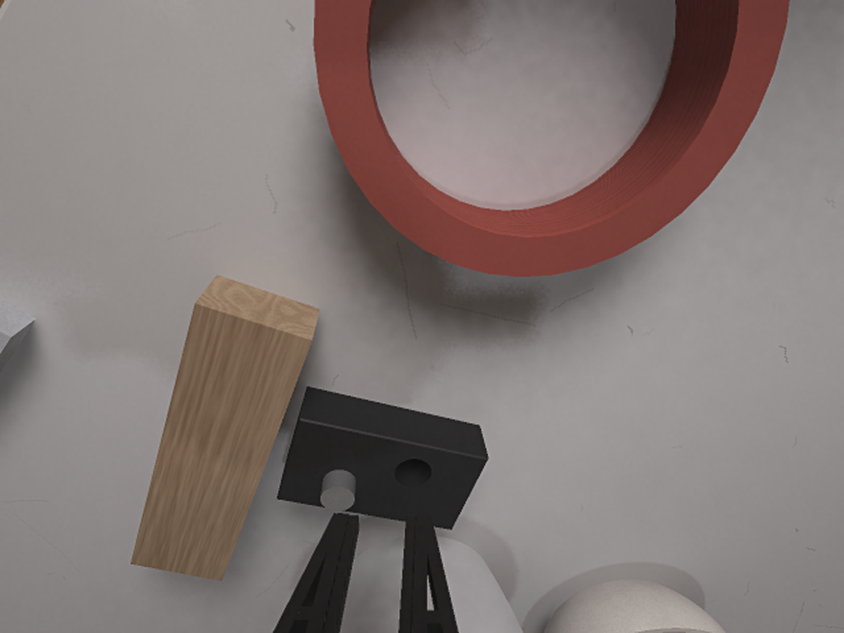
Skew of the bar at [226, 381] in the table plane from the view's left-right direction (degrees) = 67
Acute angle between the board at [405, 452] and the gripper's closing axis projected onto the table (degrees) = 18
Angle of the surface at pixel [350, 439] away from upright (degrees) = 90
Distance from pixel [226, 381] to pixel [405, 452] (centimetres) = 5.9
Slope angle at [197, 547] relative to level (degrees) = 0
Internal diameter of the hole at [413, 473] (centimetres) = 1.2
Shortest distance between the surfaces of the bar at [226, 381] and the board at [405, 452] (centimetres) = 0.5
